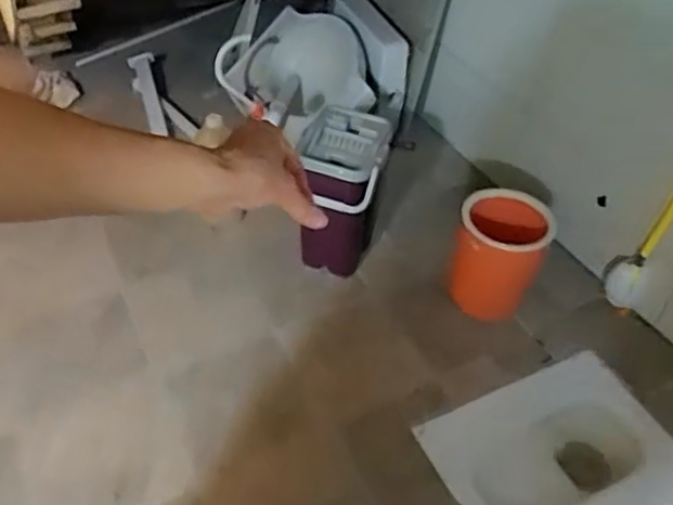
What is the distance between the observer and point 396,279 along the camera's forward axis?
5.701 ft

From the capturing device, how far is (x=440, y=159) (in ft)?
6.888

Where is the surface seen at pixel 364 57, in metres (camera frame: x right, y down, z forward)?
(0.090, -0.619, 2.036)

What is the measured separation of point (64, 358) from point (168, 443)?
40.5cm

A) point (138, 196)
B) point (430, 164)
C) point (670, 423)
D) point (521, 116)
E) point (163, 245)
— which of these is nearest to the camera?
point (138, 196)

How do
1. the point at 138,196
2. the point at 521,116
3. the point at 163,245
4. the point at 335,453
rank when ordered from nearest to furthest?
the point at 138,196, the point at 335,453, the point at 163,245, the point at 521,116

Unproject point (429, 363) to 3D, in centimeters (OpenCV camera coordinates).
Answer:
(22.4, 26.7, 153.9)

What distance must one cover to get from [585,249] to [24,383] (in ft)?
5.025

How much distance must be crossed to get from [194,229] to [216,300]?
9.03 inches

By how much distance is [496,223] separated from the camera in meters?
1.621

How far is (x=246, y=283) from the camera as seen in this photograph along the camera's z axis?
1.644 m

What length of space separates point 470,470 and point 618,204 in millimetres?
851

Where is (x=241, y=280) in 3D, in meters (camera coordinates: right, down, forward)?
(-0.245, 0.071, 1.652)

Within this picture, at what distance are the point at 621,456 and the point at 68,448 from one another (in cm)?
121.9

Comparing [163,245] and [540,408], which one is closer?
[540,408]

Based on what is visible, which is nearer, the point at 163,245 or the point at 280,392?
the point at 280,392

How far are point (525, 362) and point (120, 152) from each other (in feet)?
4.212

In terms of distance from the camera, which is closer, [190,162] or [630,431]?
[190,162]

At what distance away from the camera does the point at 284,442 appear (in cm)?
137.1

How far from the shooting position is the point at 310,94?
2217 millimetres

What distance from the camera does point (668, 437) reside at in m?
1.444

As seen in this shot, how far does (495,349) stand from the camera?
5.070 ft

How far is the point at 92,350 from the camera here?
1.565 meters
